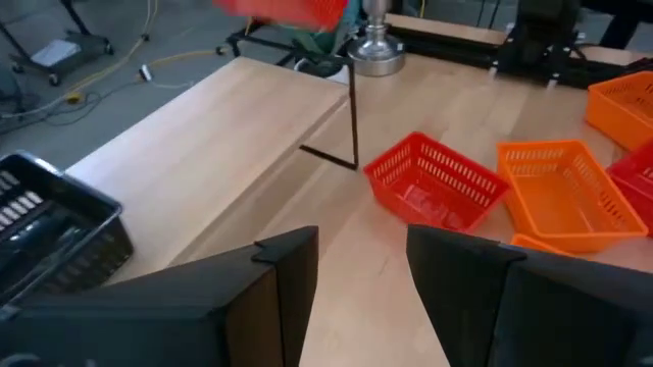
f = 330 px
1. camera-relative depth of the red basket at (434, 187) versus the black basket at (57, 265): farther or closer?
farther
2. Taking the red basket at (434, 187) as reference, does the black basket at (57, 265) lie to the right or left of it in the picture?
left
